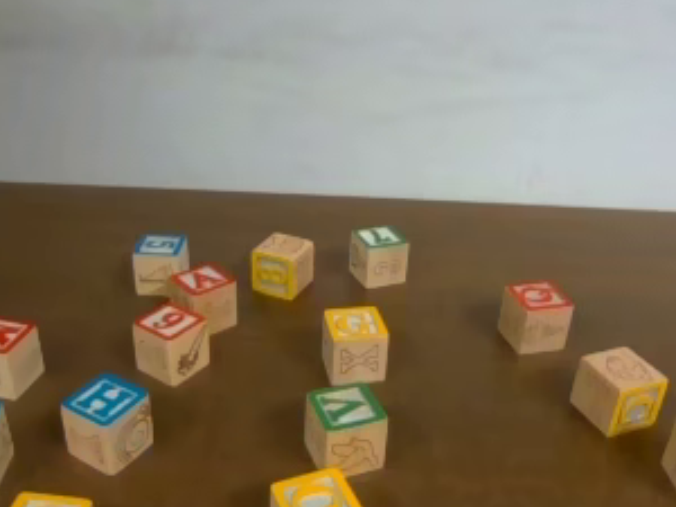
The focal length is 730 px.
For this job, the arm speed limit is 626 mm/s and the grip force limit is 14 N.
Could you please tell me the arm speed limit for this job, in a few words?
It is 626 mm/s.
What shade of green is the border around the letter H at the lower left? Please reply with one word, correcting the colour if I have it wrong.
Blue
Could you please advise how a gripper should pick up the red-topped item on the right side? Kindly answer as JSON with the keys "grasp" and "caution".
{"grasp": "Approach from above and close the jaws on two opposite side faces", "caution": "Align the jaws with the flat faces so it does not twist or slip"}
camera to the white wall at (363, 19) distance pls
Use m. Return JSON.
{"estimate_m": 0.571}
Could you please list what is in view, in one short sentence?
Wooden alphabet blocks are scattered on a dark brown surface, with a pale wall behind.
